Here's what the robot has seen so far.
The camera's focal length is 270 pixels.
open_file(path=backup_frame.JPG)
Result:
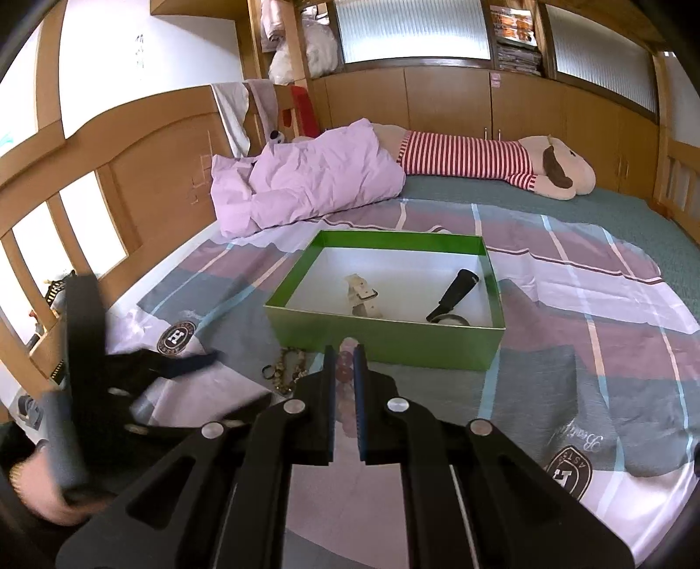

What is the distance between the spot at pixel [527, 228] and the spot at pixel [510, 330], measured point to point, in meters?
A string stretched from the spot at pixel [527, 228] to the spot at pixel [510, 330] would measure 0.354 m.
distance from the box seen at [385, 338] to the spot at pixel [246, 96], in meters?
The direct distance between the box seen at [385, 338] and the spot at pixel [246, 96] works out to 0.906 m.
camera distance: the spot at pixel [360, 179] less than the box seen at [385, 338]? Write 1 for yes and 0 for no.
0
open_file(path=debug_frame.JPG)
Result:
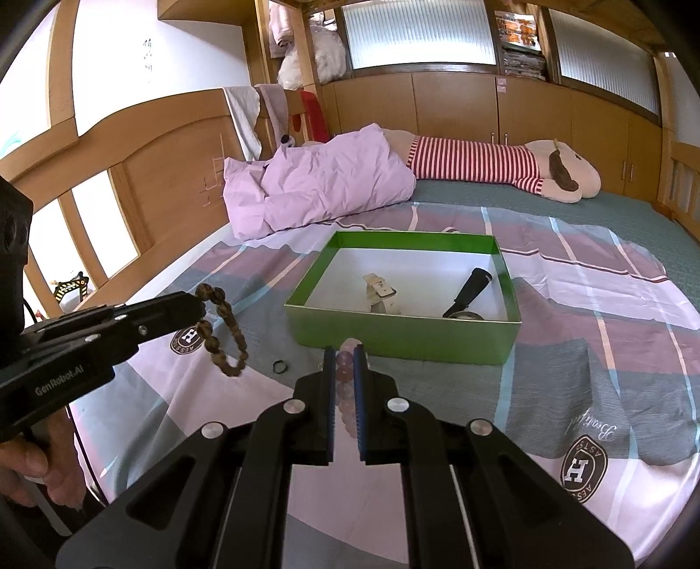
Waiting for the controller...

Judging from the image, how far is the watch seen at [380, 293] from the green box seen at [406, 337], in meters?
The green box seen at [406, 337] lies at a distance from the watch seen at [380, 293] of about 0.071 m.
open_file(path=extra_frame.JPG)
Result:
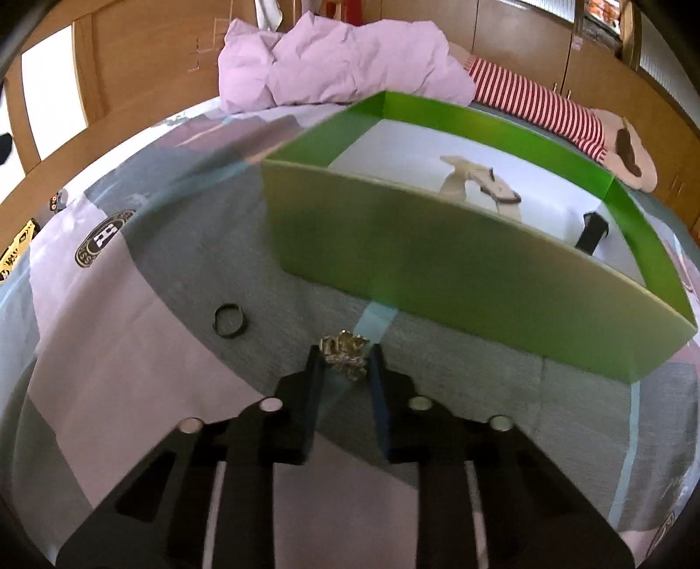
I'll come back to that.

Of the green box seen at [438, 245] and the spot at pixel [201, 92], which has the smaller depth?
Between the green box seen at [438, 245] and the spot at pixel [201, 92], the lens is nearest to the green box seen at [438, 245].
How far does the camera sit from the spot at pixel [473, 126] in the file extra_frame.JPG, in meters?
The camera depth at the spot at pixel [473, 126] in the file extra_frame.JPG is 0.211 m.
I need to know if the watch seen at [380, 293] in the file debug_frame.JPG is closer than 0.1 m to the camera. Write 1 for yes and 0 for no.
0
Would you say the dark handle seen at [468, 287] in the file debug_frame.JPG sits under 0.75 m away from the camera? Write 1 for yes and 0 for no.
1
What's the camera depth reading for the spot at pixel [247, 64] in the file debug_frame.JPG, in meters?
The spot at pixel [247, 64] in the file debug_frame.JPG lies at roughly 1.949 m from the camera.
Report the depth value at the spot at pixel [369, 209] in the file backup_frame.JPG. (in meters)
Along the camera's viewing axis, the spot at pixel [369, 209] in the file backup_frame.JPG is 0.701 m out.
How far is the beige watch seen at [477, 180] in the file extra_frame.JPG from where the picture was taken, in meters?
The beige watch seen at [477, 180] in the file extra_frame.JPG sits 0.135 m from the camera.
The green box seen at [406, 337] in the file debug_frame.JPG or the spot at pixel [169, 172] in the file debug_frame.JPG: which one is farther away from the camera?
As for the green box seen at [406, 337] in the file debug_frame.JPG and the spot at pixel [169, 172] in the file debug_frame.JPG, the farther away is the spot at pixel [169, 172] in the file debug_frame.JPG.
